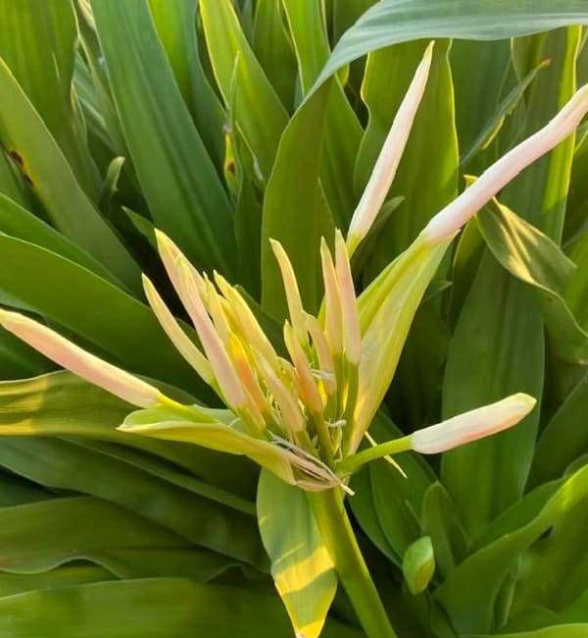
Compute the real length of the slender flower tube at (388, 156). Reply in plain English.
In the real world, the longest dimension of the slender flower tube at (388, 156) is about 91 mm.
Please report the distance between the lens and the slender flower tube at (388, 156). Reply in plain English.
The estimated depth of the slender flower tube at (388, 156) from the camera is 507 mm.
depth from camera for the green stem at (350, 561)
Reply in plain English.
The estimated depth of the green stem at (350, 561) from the camera is 540 mm.
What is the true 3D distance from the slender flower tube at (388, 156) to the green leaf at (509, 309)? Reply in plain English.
The distance of the slender flower tube at (388, 156) from the green leaf at (509, 309) is about 215 mm.
